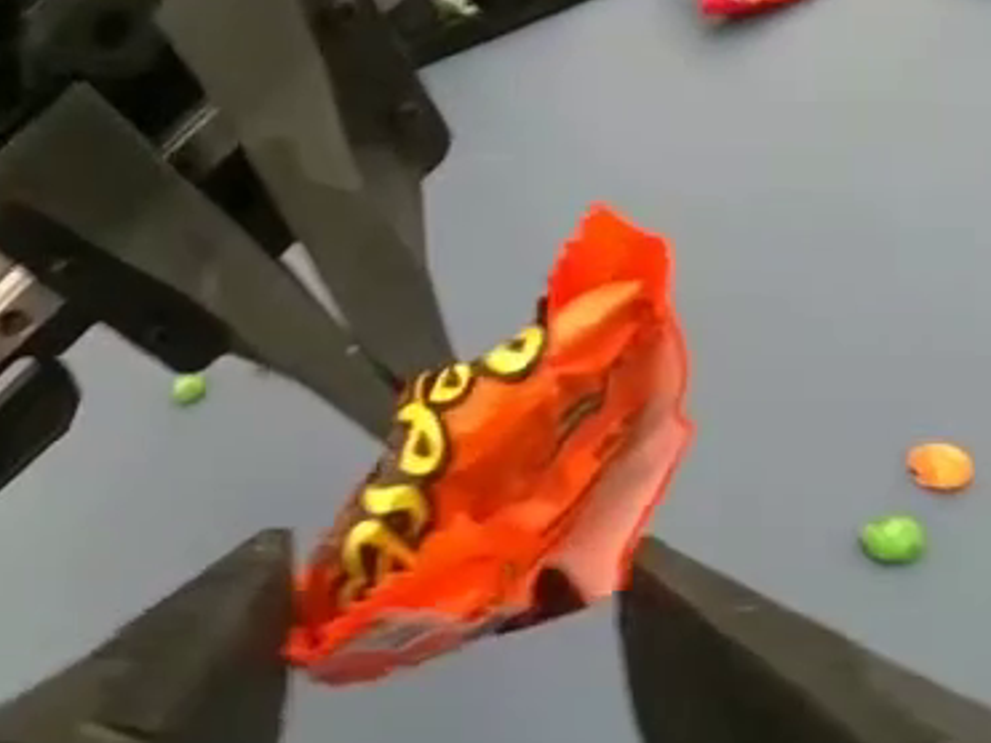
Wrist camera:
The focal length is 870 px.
(1) Numbering the items starting from the image's right edge, which gets number 1, the red-orange candy packet at 479,541 or the orange candy at 944,471?
Solution: the orange candy
(2) Putting the orange candy at 944,471 into the spot the red-orange candy packet at 479,541 currently occupies means moving it which way in the image, right or left?
Solution: left
(3) If a lamp at the camera lit two equally pale objects, which would get more light, the red-orange candy packet at 479,541 or the orange candy at 944,471?
Solution: the red-orange candy packet
(4) Which would a tape measure from the camera show a smaller reading for, the orange candy at 944,471 or the red-orange candy packet at 479,541?
Solution: the red-orange candy packet
